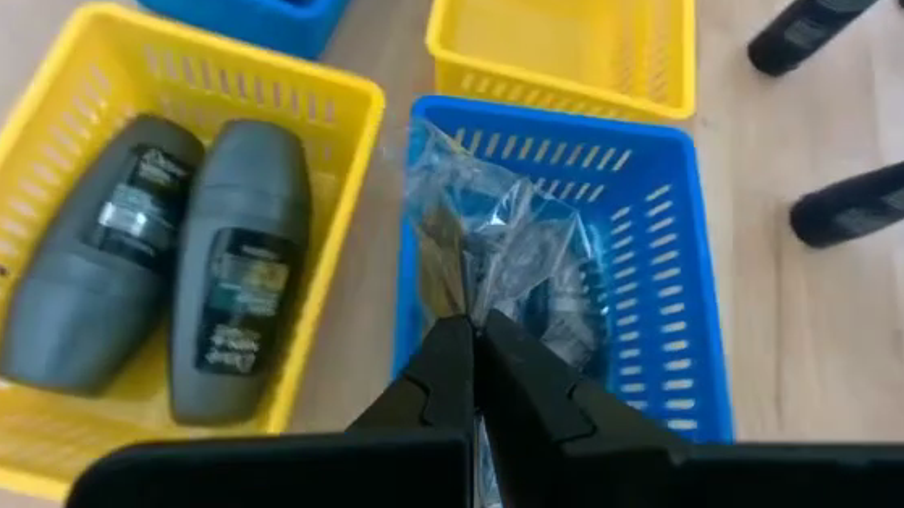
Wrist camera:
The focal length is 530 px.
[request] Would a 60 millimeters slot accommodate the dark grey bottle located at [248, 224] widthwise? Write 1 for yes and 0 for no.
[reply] 1
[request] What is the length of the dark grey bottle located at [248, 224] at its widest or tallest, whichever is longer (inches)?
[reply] around 4 inches
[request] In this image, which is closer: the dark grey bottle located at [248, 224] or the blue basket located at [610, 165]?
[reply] The dark grey bottle, it seems.
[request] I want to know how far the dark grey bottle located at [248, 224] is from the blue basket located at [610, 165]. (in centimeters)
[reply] Roughly 14 centimeters.
